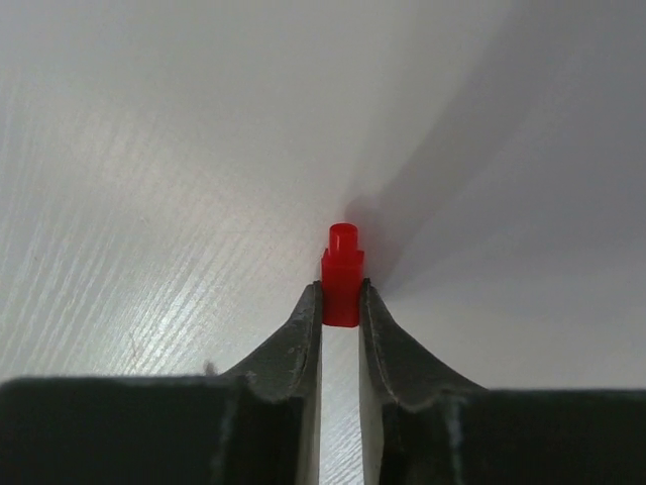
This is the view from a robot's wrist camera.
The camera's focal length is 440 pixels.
Pixel column 124, row 182 closer than 0.3 meters to the lens?
Answer: yes
Pixel column 140, row 79 is it farther from camera than pixel column 458, row 367?
Answer: no
Tell me the distance between the camera and pixel column 162, row 302. Measure in metres.
Answer: 0.171
